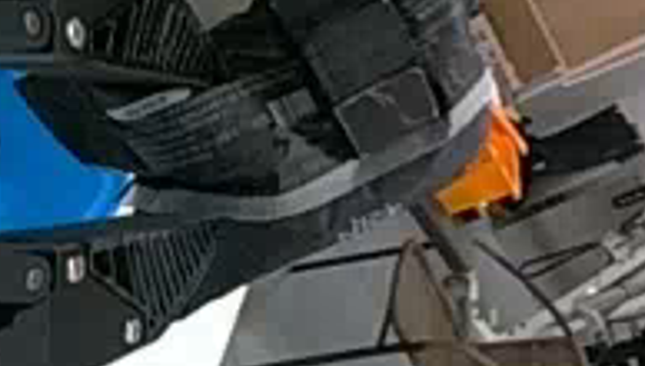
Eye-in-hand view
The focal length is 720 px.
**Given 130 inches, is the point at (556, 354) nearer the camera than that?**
Yes.

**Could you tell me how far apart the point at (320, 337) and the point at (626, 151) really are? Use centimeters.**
Looks like 323.3 centimeters.

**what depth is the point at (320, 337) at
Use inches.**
It's roughly 93.7 inches from the lens.

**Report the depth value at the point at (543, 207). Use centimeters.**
It's about 470.4 centimeters away.

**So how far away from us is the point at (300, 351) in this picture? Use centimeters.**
Around 225.5 centimeters.

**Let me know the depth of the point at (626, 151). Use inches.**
186.4 inches or so.

